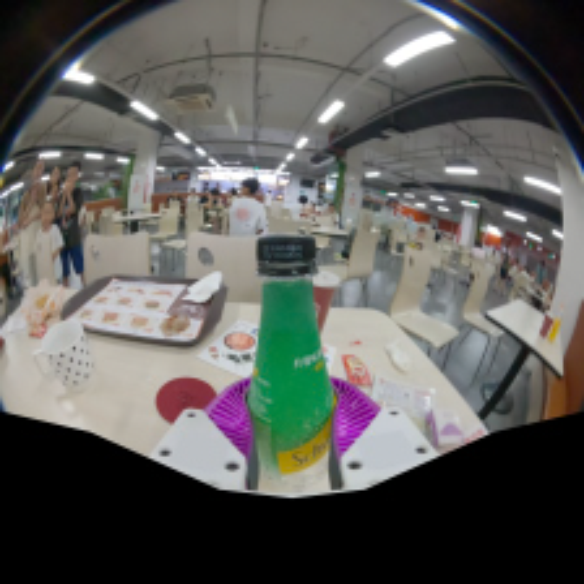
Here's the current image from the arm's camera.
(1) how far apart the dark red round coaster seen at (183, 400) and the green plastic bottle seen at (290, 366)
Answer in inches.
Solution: About 9.7 in.
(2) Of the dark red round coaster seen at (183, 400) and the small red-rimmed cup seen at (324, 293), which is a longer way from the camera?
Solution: The small red-rimmed cup.
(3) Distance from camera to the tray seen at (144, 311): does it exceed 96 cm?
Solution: No.
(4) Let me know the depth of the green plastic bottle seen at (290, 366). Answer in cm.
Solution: About 9.3 cm.
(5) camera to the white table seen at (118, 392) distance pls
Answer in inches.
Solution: About 8.9 in.
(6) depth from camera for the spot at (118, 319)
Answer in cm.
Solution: About 37.2 cm.
